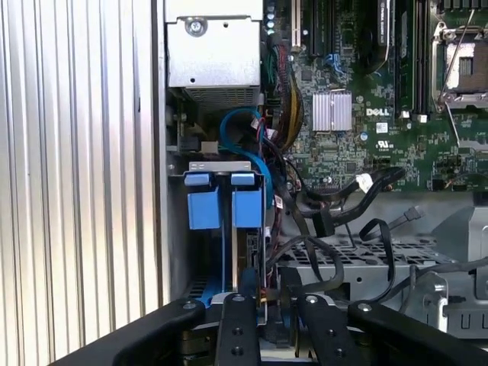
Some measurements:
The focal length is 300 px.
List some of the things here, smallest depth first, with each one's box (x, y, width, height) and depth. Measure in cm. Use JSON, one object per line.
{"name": "black cable", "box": [399, 265, 20, 49], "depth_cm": 23.2}
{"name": "black cable", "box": [380, 257, 108, 45], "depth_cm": 23.3}
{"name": "black cable", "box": [270, 166, 53, 115], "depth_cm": 25.1}
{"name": "blue cable", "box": [220, 108, 53, 100], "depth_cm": 25.8}
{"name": "black cable", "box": [275, 44, 16, 104], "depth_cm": 26.8}
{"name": "black cable", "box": [263, 137, 24, 40], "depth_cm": 26.9}
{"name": "black cable", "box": [359, 219, 37, 83], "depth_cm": 28.0}
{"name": "blue cable", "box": [324, 53, 21, 22], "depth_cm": 32.9}
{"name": "silver heatsink", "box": [313, 92, 39, 40], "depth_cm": 33.6}
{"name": "CPU socket", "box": [432, 27, 56, 83], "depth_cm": 33.8}
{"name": "green motherboard", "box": [290, 0, 198, 191], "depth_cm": 34.4}
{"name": "black cable", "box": [302, 167, 103, 60], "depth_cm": 34.6}
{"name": "black cable", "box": [284, 159, 75, 43], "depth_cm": 34.8}

